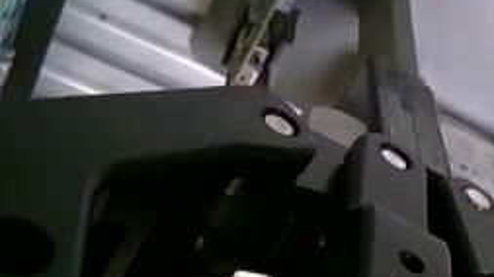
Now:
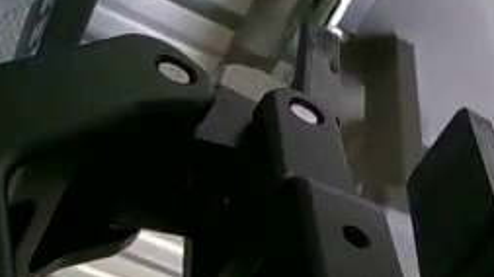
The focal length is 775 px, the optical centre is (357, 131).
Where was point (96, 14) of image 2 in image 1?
out of view
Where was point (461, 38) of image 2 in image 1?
out of view
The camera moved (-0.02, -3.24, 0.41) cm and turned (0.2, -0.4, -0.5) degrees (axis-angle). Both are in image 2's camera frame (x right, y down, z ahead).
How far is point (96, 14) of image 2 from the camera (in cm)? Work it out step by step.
In image 1: out of view, so can't triangulate
Depth: about 35.8 cm
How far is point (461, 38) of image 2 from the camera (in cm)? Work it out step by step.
In image 1: out of view, so can't triangulate
Depth: about 35.3 cm
